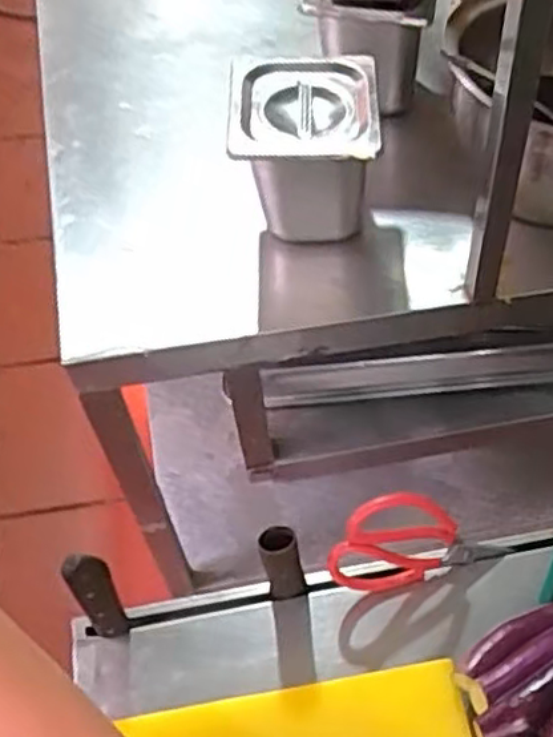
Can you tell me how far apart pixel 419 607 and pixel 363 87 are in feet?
1.88

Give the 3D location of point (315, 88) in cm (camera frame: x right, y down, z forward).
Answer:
(5.2, -29.9, 99.5)

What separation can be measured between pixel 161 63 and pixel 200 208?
0.26 meters

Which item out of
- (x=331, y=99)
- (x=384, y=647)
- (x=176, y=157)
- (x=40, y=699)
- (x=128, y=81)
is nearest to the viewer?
(x=40, y=699)

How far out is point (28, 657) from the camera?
1.410ft

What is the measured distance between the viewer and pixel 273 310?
3.248ft

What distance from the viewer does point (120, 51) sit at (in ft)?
4.29

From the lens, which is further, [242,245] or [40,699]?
[242,245]

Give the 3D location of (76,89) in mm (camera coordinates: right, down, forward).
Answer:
(-257, -359, 1276)

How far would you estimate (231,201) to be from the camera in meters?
1.09

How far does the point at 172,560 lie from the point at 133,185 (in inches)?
21.11

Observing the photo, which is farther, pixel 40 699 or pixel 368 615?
pixel 368 615

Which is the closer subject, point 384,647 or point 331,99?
point 384,647

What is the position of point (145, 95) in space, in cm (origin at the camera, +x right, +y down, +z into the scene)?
(-15.9, -34.1, 121.6)

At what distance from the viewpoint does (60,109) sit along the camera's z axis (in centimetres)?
121.8

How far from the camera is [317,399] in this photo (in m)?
1.20

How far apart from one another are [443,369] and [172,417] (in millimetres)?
639

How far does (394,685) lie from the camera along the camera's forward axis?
0.64 meters

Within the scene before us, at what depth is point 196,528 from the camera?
1.51m

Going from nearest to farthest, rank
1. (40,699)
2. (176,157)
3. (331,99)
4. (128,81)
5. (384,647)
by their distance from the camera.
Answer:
(40,699) < (384,647) < (331,99) < (176,157) < (128,81)

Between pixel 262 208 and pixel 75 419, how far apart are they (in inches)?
38.66

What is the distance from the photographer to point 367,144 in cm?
95.4

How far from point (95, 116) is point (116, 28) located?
163 mm
